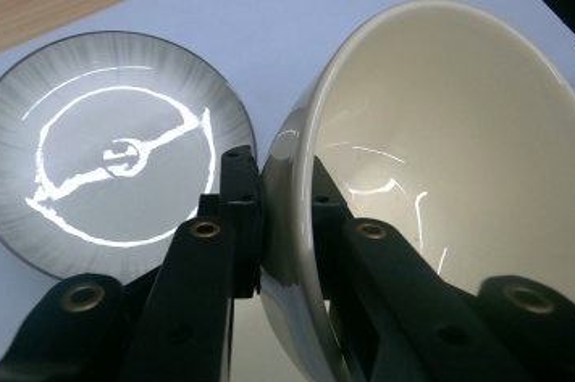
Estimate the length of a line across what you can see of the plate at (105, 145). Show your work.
Real size ≈ 17.6 cm
Opposite edges: (13, 251), (179, 48)
Apparent size = √((179 − 13)² + (251 − 48)²) = 262 px
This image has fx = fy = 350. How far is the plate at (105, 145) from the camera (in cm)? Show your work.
Depth = focal length × real size ÷ apparent size = 350 × 17.6 ÷ 262 = 23.5 cm
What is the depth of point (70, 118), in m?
0.252
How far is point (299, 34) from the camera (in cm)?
32.9
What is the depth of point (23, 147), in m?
0.235
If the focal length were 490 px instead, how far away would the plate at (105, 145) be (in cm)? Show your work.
Depth = focal length × real size ÷ apparent size = 490 × 17.6 ÷ 262 = 32.9 cm
